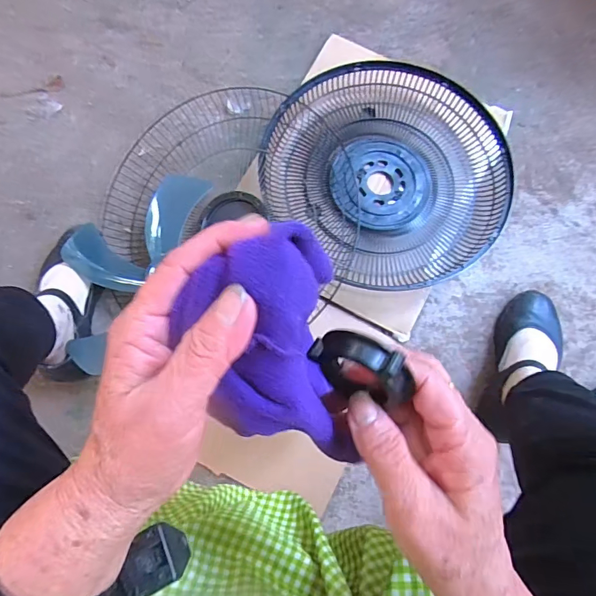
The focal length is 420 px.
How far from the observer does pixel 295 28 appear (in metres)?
0.82

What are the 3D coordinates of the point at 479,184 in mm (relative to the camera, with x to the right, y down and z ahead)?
(314, -196, 730)

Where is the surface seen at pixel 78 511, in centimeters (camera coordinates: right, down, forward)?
(-9.5, 9.3, 18.4)

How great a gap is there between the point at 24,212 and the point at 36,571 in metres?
0.69

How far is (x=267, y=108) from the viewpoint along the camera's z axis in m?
0.79

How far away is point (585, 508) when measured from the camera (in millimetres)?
301

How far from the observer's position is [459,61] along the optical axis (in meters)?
0.82

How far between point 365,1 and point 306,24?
13.1 centimetres

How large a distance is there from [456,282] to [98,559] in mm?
643

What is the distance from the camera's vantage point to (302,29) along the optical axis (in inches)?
32.28

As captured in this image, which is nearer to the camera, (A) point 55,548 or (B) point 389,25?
(A) point 55,548

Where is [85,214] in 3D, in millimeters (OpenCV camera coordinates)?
(-362, -143, 721)

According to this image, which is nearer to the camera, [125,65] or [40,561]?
[40,561]

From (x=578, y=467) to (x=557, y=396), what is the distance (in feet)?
0.53

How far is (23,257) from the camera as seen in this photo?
2.265 feet

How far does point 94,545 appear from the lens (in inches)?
7.32

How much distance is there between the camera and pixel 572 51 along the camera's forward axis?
2.672 feet

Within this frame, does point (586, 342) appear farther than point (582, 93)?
No

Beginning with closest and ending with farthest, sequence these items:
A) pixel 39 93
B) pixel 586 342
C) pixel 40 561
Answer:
1. pixel 40 561
2. pixel 586 342
3. pixel 39 93

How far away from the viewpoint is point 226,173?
2.400 ft

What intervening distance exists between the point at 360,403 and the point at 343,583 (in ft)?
0.75

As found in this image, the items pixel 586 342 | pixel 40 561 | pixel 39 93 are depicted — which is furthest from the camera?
pixel 39 93

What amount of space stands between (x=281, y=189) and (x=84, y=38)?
0.48 meters
